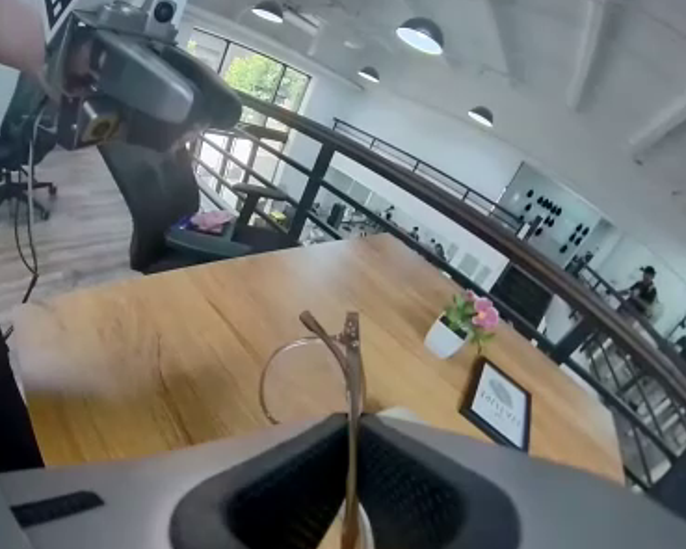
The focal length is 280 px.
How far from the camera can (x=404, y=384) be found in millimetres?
434

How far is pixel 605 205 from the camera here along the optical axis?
403.3 centimetres

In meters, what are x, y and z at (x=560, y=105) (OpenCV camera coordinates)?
(3.827, -3.055, 3.812)

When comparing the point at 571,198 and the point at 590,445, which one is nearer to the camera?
the point at 590,445

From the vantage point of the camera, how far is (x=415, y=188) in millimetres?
1010

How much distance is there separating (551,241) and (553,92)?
2.958 metres

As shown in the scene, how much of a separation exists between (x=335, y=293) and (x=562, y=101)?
591.2cm

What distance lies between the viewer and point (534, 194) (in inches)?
199.69

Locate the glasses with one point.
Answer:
(350, 436)

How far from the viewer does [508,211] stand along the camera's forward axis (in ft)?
17.800

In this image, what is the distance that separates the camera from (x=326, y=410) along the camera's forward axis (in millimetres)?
341

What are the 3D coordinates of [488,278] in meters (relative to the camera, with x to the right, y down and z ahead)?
(2.573, 0.056, 4.655)

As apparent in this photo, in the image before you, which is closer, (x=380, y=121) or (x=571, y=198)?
(x=571, y=198)

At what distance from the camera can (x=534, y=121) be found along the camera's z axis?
4.268 m

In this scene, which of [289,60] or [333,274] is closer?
[333,274]

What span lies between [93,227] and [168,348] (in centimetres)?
188.9

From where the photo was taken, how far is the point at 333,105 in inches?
260.64

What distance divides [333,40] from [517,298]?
6055mm
